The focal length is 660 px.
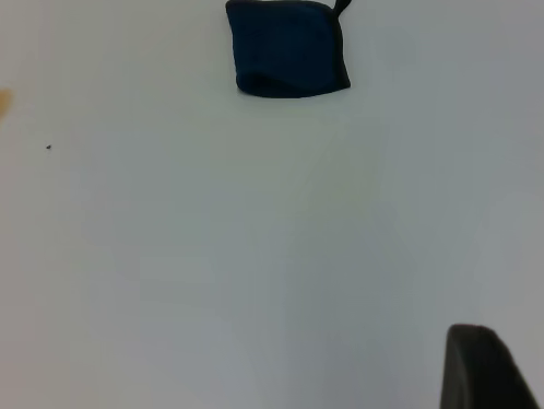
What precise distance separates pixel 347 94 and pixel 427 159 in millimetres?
97

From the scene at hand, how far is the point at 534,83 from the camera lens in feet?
2.025

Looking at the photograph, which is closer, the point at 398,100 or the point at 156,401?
the point at 156,401

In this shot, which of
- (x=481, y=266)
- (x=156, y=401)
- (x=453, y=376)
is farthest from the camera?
(x=481, y=266)

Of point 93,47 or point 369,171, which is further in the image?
point 93,47

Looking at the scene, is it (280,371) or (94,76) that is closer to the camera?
(280,371)

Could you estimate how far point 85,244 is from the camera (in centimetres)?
53.1

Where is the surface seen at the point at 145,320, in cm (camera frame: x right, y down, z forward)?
(-9.4, 8.7, 49.8)

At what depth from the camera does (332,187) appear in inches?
21.99

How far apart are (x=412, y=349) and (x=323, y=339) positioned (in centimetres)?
6.4

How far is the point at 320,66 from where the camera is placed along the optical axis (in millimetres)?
620

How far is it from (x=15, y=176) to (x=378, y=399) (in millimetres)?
345

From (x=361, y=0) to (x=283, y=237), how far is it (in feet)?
0.940

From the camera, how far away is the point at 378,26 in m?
0.657

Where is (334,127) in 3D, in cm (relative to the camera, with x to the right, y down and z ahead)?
(5.6, -6.9, 59.2)

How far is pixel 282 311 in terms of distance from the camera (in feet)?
1.643

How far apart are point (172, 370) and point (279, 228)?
13.9 cm

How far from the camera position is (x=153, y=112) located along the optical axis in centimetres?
60.1

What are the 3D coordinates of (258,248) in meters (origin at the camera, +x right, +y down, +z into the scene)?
(-0.011, 0.035, 0.528)

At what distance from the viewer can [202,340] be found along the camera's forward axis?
489 mm

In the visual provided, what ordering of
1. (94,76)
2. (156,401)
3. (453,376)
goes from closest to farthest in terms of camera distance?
1. (453,376)
2. (156,401)
3. (94,76)

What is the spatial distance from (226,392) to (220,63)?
31.1 centimetres

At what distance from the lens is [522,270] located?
0.518 meters
